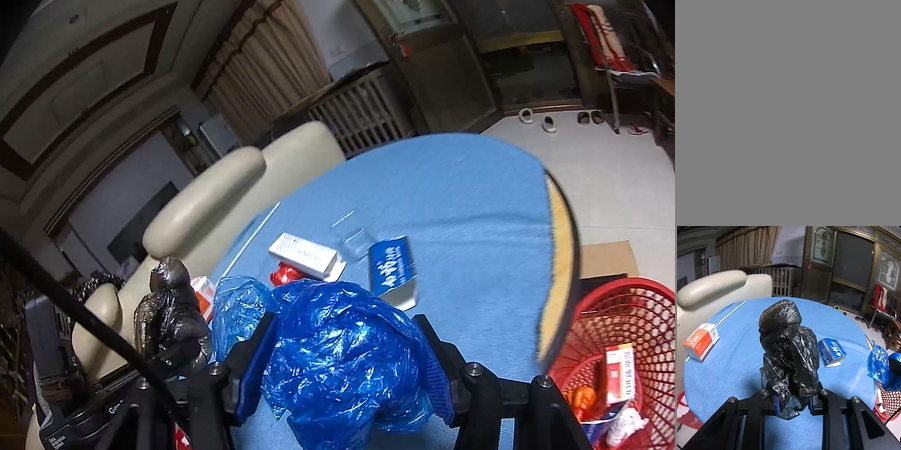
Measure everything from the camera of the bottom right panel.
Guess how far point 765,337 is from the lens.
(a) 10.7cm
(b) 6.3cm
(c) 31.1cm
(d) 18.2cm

a

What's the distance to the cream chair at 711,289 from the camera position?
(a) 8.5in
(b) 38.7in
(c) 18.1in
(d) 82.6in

c

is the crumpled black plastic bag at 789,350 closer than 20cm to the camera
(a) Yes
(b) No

a

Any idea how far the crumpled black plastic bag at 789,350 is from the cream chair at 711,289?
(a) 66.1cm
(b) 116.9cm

a

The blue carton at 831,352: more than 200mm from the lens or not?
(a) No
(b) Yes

b

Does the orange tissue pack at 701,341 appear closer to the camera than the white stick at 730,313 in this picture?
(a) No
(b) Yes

b

